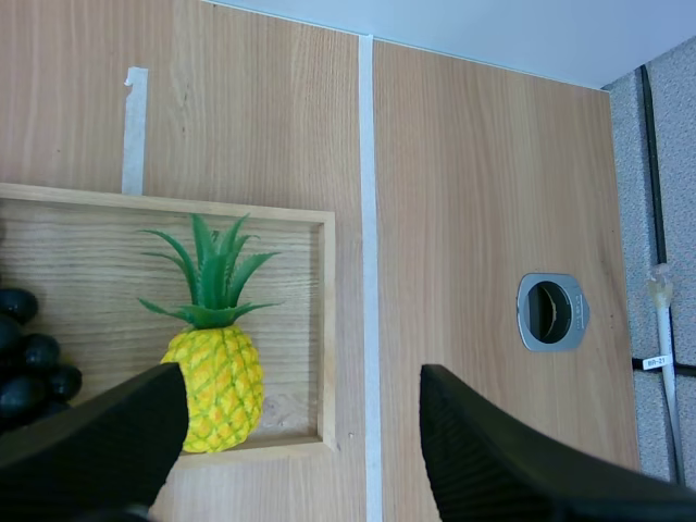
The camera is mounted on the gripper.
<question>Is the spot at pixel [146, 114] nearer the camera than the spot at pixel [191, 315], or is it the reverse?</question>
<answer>the spot at pixel [191, 315]</answer>
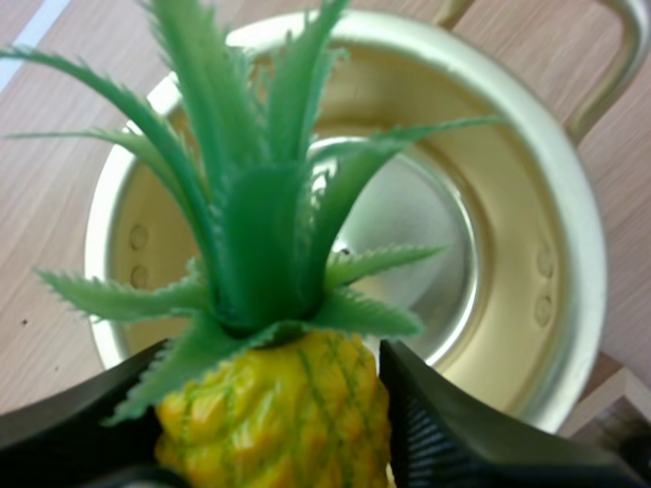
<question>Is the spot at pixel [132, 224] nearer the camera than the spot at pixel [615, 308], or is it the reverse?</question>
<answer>the spot at pixel [132, 224]</answer>
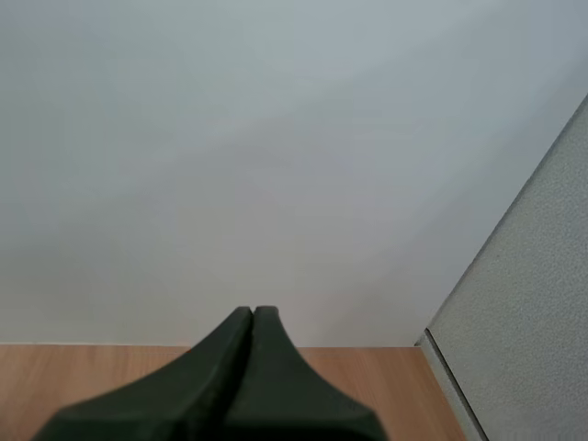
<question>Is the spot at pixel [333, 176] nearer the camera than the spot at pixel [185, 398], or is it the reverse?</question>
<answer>the spot at pixel [185, 398]</answer>
